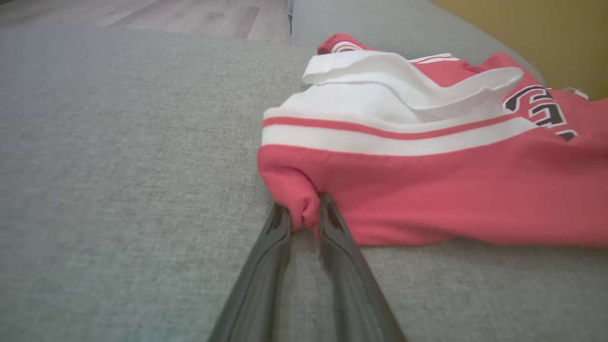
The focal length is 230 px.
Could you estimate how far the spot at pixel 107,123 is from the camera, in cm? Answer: around 11.3 cm
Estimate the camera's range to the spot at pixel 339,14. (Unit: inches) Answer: around 19.5 in
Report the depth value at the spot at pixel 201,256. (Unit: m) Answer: around 0.078 m
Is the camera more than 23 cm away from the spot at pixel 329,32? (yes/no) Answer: yes
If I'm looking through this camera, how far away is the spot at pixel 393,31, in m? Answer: around 0.443 m
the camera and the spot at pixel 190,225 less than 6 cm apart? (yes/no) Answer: no
